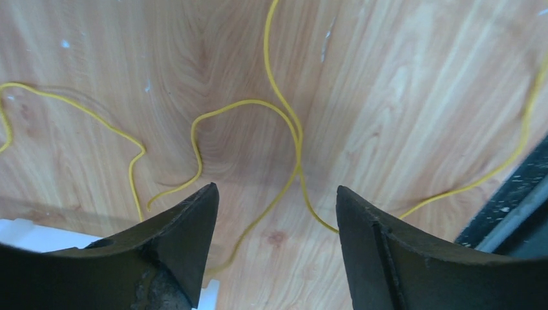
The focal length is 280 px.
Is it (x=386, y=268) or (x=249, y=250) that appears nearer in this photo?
(x=386, y=268)

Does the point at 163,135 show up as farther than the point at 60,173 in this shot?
No

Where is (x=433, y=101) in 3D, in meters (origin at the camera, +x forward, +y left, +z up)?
(0.132, -0.074, 0.027)

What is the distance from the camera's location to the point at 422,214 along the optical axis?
0.570ft

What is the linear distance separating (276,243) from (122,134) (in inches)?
4.78

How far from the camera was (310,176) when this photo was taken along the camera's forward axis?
0.535 feet

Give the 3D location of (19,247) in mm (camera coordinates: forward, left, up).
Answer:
(187, 176, -60)

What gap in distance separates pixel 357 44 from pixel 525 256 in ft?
0.61

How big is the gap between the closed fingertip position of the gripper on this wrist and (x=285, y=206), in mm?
33

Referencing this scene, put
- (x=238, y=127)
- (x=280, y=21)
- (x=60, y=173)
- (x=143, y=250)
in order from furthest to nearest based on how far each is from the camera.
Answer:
1. (x=60, y=173)
2. (x=238, y=127)
3. (x=280, y=21)
4. (x=143, y=250)

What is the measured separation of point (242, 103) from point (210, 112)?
2.0cm

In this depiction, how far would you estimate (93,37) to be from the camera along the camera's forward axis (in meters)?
0.13

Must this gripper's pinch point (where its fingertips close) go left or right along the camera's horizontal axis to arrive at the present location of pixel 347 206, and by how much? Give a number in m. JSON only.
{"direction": "right", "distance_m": 0.032}

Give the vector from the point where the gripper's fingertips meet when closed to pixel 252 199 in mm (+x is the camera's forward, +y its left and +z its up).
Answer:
(28, 15, -9)

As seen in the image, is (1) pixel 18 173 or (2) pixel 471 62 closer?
(2) pixel 471 62

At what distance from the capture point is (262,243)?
0.20 metres

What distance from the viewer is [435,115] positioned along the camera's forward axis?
0.14 m

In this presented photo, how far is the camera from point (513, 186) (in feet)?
0.52

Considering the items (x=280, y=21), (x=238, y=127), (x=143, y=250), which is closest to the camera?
(x=143, y=250)

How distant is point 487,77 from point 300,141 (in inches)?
3.55

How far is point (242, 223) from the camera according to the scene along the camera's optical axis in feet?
0.62

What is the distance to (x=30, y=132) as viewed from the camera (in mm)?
160

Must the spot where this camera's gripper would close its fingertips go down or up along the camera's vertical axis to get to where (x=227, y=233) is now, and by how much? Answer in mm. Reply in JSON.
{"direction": "down", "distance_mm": 36}

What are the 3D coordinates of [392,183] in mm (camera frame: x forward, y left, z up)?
(162, -66, -15)

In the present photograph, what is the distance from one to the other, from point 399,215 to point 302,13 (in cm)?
13.1

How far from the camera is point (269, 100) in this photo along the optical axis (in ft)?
0.45

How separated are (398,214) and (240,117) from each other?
4.51 inches
